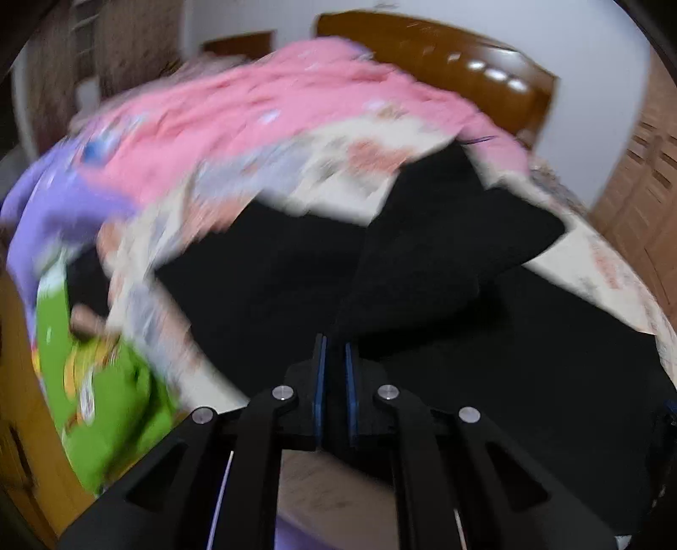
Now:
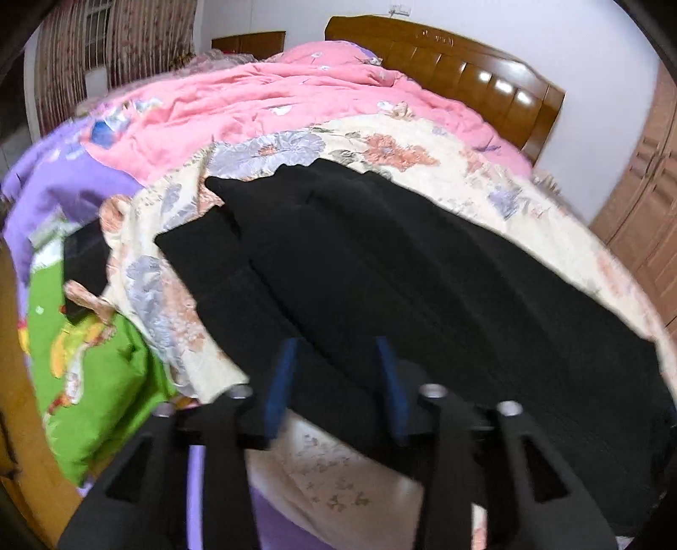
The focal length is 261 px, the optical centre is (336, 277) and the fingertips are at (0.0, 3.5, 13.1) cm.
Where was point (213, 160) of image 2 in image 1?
[198, 182]
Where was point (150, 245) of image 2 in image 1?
[144, 274]
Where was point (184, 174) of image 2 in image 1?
[171, 200]
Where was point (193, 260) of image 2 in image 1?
[186, 286]
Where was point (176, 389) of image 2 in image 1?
[178, 406]
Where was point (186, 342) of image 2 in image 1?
[183, 363]
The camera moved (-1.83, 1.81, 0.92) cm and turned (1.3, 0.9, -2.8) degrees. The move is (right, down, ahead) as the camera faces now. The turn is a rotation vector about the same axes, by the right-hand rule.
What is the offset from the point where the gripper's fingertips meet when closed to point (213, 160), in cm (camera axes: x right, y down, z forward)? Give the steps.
Match in image 1: (198, 182)
Lens distortion: too large to triangulate
Depth ~ 23.6 cm
Right of the camera ~ -13.1 cm
Down from the camera ~ -12.5 cm
Offset = (right, down, depth) - fingertips = (-13.1, -12.5, 23.6) - (0.0, 3.5, 13.1) = (-13.1, -16.0, 10.5) cm
Would the fingertips close on that exact spot? no
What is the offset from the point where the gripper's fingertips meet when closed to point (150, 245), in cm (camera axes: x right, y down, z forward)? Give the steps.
Match in image 1: (144, 274)
Lens distortion: too large to triangulate
Depth ~ 16.8 cm
Right of the camera ~ -14.8 cm
Down from the camera ~ -2.5 cm
Offset = (right, down, depth) - fingertips = (-14.8, -2.5, 16.8) - (0.0, 3.5, 13.1) = (-14.8, -6.0, 3.7) cm
Would the fingertips close on that exact spot? no
